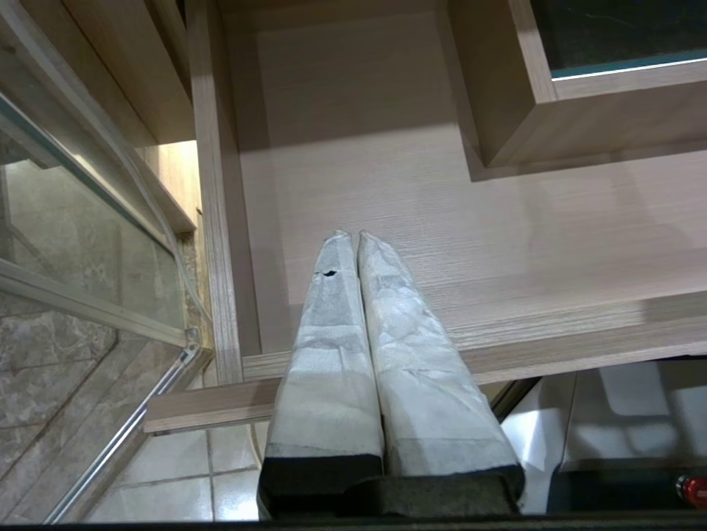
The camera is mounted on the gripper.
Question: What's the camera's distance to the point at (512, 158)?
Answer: 18.2 in.

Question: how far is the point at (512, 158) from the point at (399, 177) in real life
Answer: approx 4.2 in

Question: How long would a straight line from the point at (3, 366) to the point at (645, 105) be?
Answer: Just about 30.8 in.

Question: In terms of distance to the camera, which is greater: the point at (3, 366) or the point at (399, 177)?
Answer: The point at (3, 366) is deeper.

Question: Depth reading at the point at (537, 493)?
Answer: 16.6 in or so.

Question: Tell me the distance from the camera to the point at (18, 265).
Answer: It's about 10.7 in away.

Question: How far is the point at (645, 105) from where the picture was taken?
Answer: About 15.8 in.

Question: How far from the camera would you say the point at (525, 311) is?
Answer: Depth: 17.5 in.

